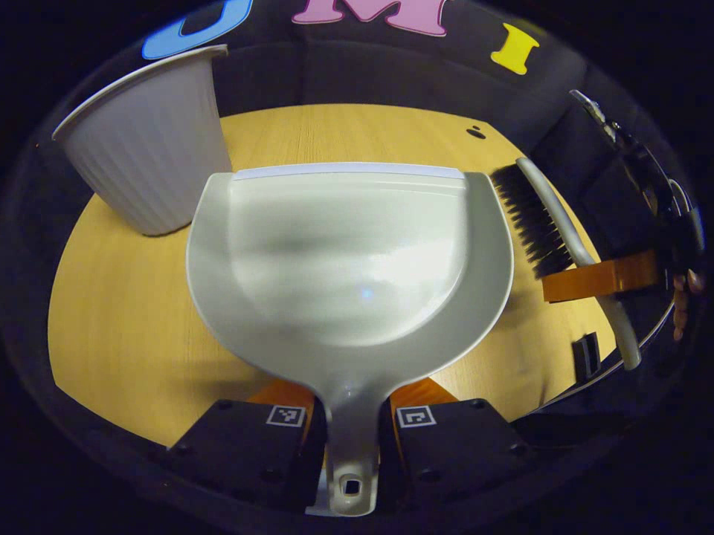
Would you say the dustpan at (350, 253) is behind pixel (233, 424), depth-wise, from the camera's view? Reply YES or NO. YES
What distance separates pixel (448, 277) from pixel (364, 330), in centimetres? around 6.8 centimetres
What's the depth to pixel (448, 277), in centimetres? around 15.1 centimetres
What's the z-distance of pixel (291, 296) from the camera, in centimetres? around 14.7 centimetres
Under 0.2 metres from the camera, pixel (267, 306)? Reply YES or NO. YES
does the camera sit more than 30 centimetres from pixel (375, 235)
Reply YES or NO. NO
